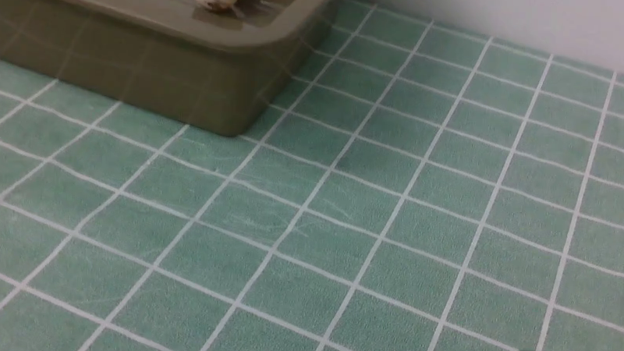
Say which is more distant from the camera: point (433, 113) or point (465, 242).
Point (433, 113)
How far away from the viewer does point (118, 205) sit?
About 39 cm
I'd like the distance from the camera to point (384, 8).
About 60 cm
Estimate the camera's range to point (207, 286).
About 35 cm
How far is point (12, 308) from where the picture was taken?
About 33 cm
